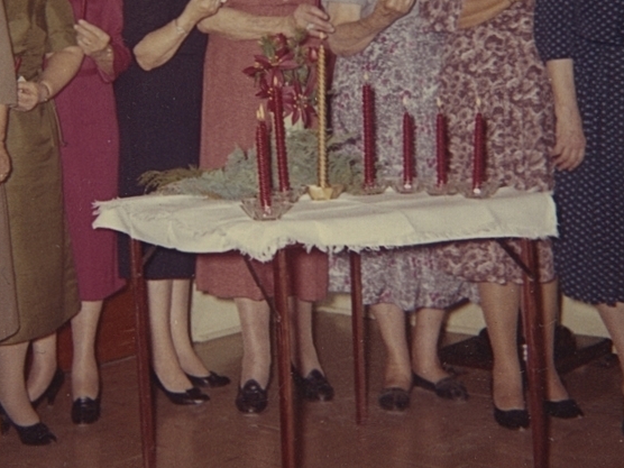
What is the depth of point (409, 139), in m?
2.604
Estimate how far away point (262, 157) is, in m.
2.396
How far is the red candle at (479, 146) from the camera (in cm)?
254.3
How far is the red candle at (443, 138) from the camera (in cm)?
259.4
